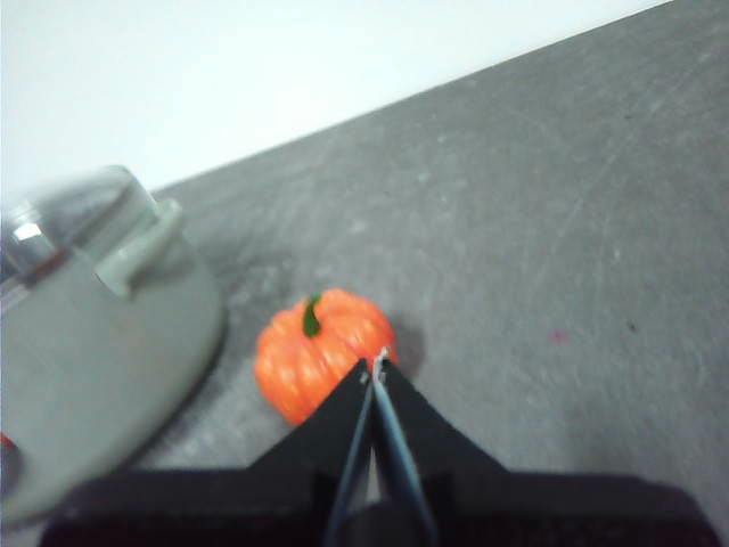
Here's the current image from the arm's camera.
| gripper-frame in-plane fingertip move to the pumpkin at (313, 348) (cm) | left: 3.2; down: 6.8 |
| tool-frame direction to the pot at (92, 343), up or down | down |
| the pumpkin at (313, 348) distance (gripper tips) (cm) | 15.2 |
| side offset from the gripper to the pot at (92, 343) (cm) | left: 16.1 |
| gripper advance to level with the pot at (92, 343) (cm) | 14.7 |
